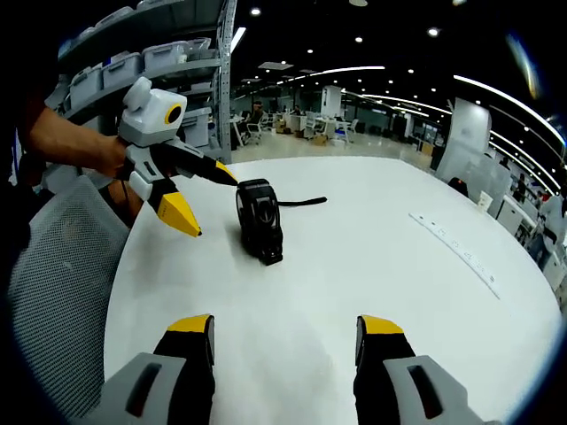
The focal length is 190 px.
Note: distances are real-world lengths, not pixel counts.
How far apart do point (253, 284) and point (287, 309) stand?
0.05m

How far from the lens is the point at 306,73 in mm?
4381

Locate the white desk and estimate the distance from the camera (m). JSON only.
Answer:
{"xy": [372, 266], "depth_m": 0.237}

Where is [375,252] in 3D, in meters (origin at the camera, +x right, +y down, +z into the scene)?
(0.134, 0.040, 0.260)

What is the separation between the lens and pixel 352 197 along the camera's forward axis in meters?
0.41

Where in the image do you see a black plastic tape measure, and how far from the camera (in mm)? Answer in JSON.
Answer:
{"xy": [259, 220], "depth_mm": 225}

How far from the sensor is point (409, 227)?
0.32m

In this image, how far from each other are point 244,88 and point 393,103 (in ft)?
16.39

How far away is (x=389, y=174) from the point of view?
59.5cm

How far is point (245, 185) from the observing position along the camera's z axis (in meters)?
0.23

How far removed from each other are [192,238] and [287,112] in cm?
598.6

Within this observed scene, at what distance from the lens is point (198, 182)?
0.46 metres

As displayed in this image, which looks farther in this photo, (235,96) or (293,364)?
(235,96)

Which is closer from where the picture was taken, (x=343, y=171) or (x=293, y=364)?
(x=293, y=364)

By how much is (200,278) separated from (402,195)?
0.52 m

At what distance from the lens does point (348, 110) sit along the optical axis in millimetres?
4958

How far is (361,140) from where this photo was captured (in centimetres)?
457.1

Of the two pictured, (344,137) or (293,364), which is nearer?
(293,364)

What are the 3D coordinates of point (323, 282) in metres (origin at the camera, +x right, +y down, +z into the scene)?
(0.045, 0.068, 0.215)
